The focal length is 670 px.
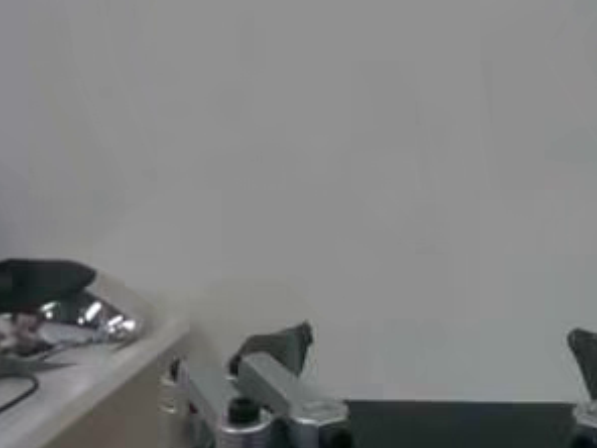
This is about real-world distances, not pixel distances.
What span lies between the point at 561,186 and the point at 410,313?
206mm

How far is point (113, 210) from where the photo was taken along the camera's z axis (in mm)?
760

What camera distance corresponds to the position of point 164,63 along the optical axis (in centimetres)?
72.1

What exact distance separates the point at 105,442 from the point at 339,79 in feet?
1.598

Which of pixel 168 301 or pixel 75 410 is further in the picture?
pixel 168 301

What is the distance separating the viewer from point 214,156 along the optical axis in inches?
28.51

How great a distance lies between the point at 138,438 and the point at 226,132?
0.362 metres

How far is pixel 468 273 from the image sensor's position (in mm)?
679

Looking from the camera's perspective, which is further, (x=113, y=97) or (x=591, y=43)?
(x=113, y=97)

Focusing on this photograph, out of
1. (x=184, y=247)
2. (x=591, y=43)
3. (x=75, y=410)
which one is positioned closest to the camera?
(x=75, y=410)

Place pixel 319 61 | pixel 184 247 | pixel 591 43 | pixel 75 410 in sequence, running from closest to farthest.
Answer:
pixel 75 410 → pixel 591 43 → pixel 319 61 → pixel 184 247

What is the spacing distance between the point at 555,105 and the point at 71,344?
1.736 feet

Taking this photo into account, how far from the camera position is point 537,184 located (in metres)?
0.646

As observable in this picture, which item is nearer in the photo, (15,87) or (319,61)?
(319,61)

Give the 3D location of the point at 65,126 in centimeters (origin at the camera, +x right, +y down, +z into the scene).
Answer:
(-24.4, -10.6, 75.7)

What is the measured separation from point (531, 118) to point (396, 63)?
0.148 metres

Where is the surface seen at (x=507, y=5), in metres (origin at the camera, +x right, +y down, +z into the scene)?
(0.207, -0.217, 0.624)

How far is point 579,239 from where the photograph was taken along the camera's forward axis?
0.644 meters

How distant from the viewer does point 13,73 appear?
2.501 feet

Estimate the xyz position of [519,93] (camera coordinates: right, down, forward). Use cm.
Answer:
(22.1, -13.0, 63.5)

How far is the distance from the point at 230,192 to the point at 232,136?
0.196ft

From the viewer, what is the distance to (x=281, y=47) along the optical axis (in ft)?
2.257

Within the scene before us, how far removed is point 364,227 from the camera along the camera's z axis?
0.698 metres
